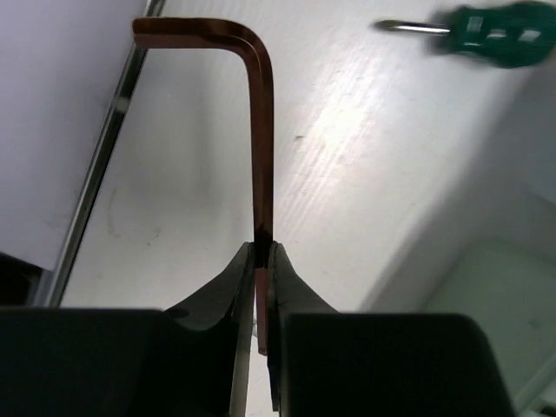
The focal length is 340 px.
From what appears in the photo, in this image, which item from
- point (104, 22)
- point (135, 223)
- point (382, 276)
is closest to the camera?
point (104, 22)

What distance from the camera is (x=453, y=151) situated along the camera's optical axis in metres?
0.23

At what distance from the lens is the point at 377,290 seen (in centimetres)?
26.2

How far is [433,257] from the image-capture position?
10.07 inches

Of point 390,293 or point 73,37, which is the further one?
point 390,293

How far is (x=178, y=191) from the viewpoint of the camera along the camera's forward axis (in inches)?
8.80

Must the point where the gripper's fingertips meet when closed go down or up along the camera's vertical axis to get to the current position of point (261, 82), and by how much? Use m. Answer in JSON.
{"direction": "up", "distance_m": 0.058}

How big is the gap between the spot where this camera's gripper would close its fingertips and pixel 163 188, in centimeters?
10.5

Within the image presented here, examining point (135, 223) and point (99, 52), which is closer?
point (99, 52)

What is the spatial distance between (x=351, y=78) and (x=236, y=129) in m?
0.08

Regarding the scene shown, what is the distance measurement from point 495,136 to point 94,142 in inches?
10.25

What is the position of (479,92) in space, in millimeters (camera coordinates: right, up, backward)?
(130, 78, -217)

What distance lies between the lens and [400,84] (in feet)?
0.69

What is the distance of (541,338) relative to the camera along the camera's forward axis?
0.17 m

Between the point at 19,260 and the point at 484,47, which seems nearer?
the point at 484,47

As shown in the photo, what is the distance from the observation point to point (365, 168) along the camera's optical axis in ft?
0.75

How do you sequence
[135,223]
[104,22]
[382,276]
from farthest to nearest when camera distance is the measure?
[382,276] → [135,223] → [104,22]

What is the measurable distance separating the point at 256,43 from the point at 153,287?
19.9 centimetres

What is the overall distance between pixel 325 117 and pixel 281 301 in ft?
0.51

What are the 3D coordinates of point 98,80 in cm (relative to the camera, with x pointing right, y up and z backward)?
(-10.4, 7.7, -19.5)

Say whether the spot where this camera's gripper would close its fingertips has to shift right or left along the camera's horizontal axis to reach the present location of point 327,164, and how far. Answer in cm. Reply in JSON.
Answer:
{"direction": "right", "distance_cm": 3.9}

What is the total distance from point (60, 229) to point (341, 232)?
0.19m

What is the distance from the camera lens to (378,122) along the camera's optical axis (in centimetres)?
21.8

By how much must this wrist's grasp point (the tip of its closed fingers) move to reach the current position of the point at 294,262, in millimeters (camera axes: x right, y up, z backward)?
(19, -19, -99)

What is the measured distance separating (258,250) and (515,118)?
0.20 m

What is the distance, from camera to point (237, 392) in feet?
0.27

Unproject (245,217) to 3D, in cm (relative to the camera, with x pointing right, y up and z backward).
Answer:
(-2.2, -0.3, -23.4)
